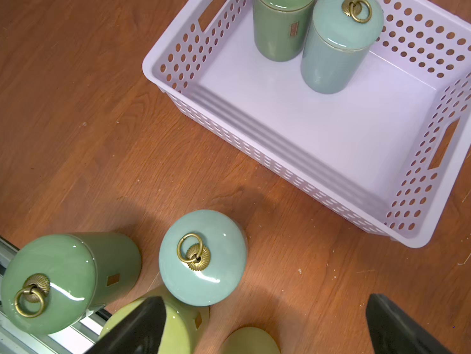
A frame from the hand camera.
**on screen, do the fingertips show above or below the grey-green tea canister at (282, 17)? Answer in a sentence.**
The fingertips appear below the grey-green tea canister at (282, 17) in the picture.

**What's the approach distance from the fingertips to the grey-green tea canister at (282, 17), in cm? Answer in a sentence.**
Looking down the gripper's axis, the fingertips are behind the grey-green tea canister at (282, 17) by 24.4 cm.

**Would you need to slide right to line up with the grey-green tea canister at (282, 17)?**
yes

